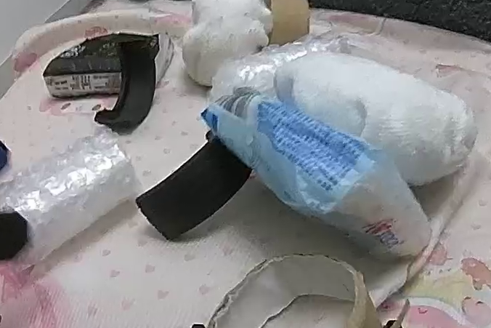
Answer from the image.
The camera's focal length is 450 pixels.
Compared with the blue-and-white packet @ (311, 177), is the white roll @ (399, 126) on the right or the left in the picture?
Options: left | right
right
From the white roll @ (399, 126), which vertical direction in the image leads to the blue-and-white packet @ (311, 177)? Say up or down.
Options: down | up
down
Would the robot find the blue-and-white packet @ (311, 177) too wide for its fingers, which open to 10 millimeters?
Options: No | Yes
Yes
